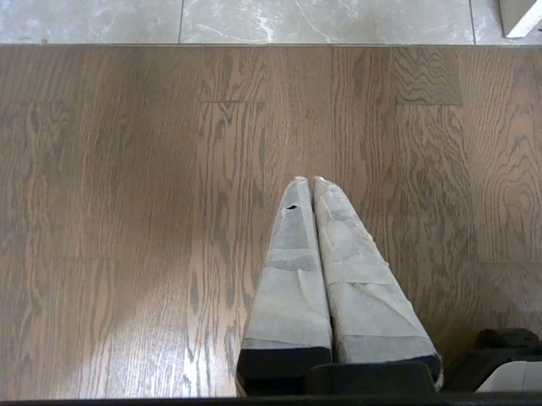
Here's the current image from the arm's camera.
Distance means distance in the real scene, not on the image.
distance between the point at (115, 177) and the point at (266, 181): 29.1 cm.
depth of the point at (266, 181): 70.1 cm.
true distance the point at (261, 110) to the point at (136, 298): 42.6 cm.
point-to-point distance the point at (300, 56)–the point at (348, 168): 26.0 cm.
estimated depth of the point at (261, 110): 73.5 cm.
the point at (300, 56) depth from viewpoint: 76.0 cm.
viewer distance to the point at (136, 298): 65.6 cm.
